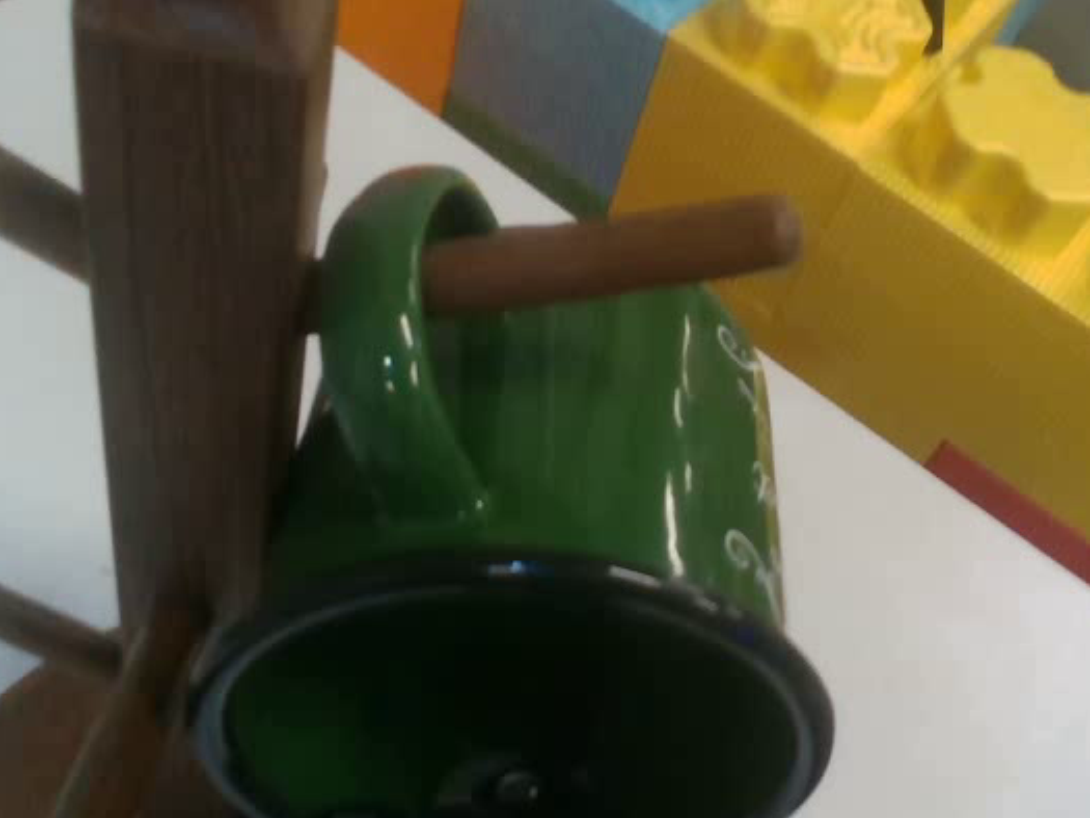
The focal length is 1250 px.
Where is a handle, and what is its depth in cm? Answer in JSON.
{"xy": [378, 383], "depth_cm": 15.5}
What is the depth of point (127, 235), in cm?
14.9
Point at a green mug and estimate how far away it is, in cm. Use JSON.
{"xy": [522, 559], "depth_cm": 15.9}
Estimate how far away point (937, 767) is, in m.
0.454
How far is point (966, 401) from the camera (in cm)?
85.8
